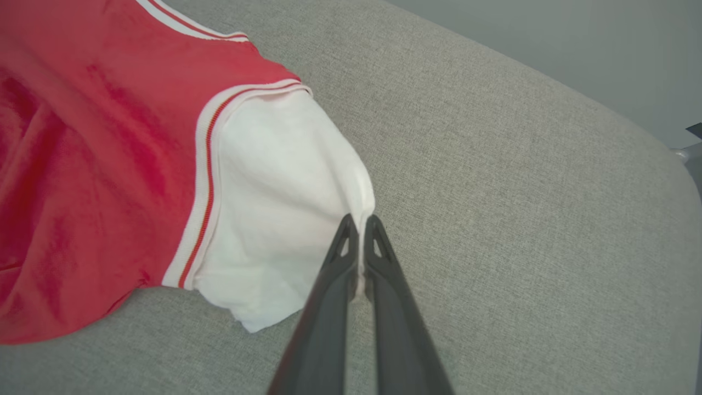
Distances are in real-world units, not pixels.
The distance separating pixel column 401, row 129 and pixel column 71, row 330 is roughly 9.5 in.
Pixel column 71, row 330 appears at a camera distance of 5.8 in.
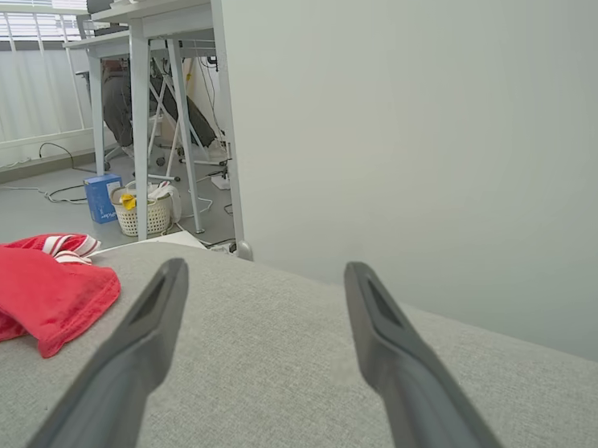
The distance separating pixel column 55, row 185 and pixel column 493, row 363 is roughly 97.0 in.
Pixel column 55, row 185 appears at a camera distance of 85.4 in.
